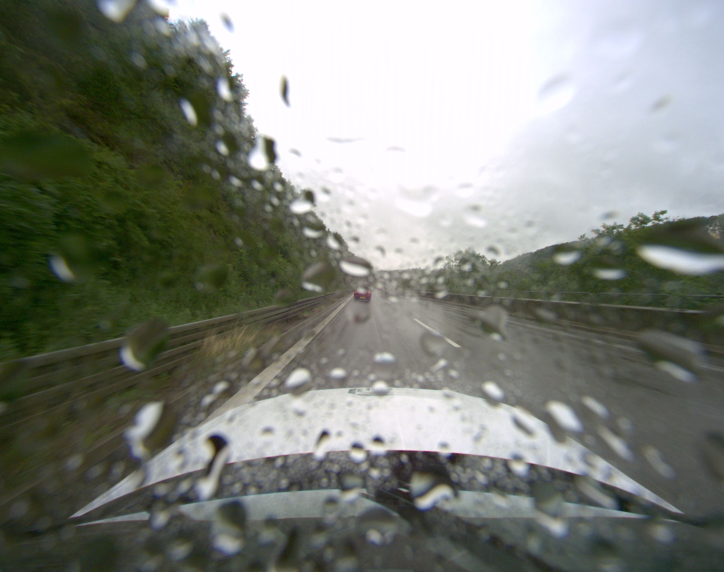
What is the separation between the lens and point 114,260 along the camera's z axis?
621 centimetres

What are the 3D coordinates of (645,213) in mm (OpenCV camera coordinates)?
(20957, -5285, 19702)

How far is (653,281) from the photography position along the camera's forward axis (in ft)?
41.9

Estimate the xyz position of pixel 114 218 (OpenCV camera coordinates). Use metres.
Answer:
(-5.32, -1.44, 5.93)

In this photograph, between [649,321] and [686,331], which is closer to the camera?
[686,331]

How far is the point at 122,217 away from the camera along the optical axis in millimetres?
6087

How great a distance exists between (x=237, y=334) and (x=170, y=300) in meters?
2.19

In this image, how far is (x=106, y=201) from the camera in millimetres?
5398

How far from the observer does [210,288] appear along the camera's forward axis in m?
8.99

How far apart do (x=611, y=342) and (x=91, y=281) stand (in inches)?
452

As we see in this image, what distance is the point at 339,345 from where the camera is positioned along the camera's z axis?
7119 millimetres

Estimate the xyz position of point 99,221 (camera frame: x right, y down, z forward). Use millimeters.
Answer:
(-5101, -1234, 5368)

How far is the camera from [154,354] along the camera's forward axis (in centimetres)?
406

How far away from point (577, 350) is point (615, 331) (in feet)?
9.61

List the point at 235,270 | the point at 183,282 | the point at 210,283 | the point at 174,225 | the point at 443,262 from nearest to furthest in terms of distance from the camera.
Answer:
the point at 174,225
the point at 183,282
the point at 210,283
the point at 235,270
the point at 443,262

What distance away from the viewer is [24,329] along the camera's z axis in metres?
3.89

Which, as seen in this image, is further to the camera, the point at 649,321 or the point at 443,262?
the point at 443,262

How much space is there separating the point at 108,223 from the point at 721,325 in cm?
1316

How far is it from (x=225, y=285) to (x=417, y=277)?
64.5m

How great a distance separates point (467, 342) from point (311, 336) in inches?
176

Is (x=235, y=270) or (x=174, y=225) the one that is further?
(x=235, y=270)

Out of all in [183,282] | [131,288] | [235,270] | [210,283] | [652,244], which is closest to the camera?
[131,288]

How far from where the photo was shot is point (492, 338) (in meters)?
7.63
